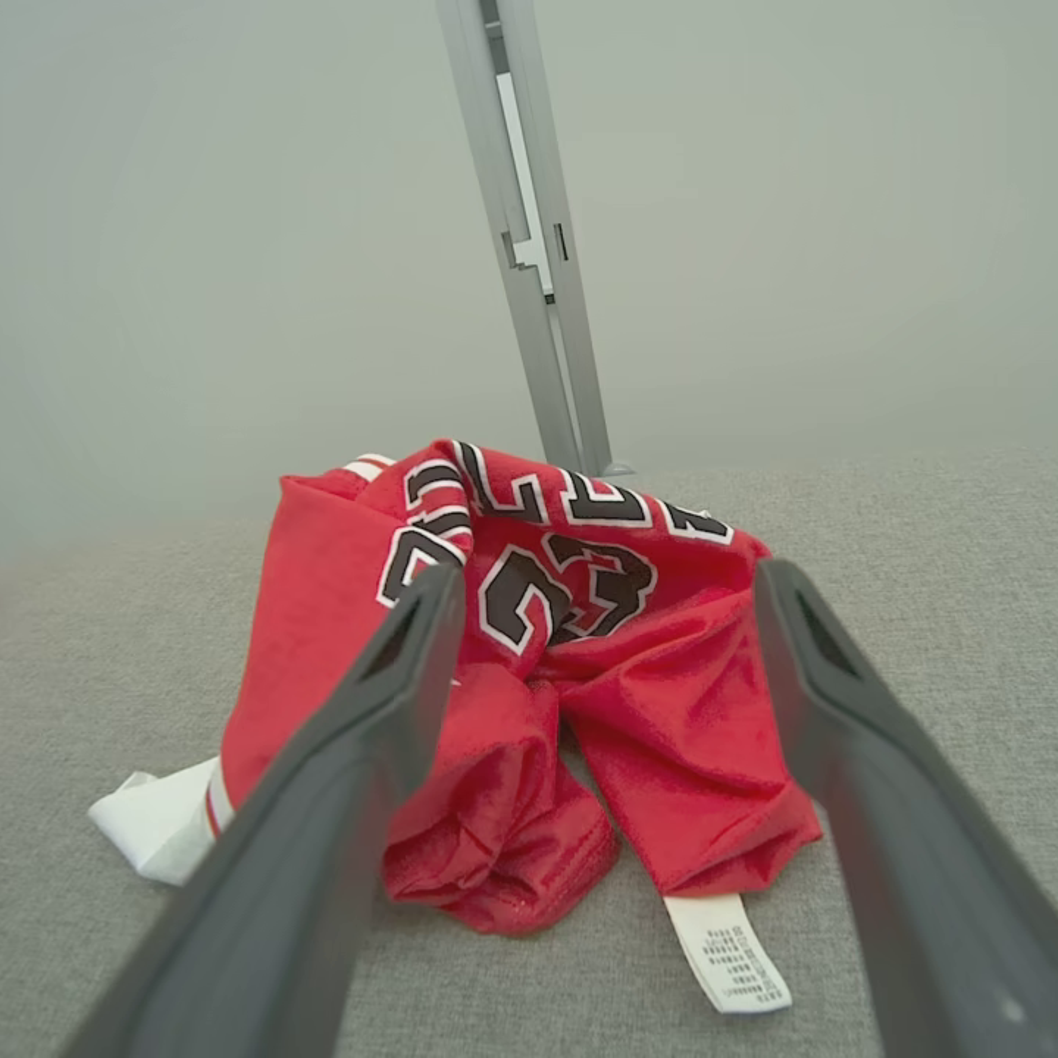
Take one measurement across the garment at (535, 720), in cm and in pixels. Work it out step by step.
Real size ≈ 14.0 cm
Endpoints: (484, 931), (594, 481)
Size in the image = sqrt((594 - 484)^2 + (931 - 481)^2) = 463 px
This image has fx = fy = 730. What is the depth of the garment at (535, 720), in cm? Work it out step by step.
Distance from the camera = focal length * real size / size in the image = 730 * 14.0 / 463 = 22.1 cm
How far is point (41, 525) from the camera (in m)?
0.99
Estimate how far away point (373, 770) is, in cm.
7.8
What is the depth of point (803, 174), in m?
0.65
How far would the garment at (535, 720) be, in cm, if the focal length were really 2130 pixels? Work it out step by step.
Distance from the camera = focal length * real size / size in the image = 2130 * 14.0 / 463 = 64.4 cm
